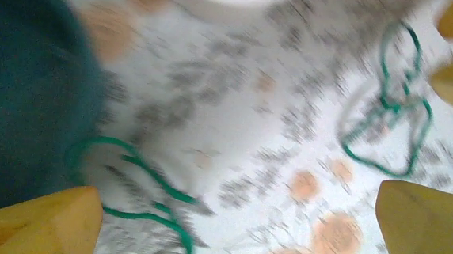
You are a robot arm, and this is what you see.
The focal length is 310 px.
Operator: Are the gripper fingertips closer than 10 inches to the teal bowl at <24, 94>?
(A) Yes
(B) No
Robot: (A)
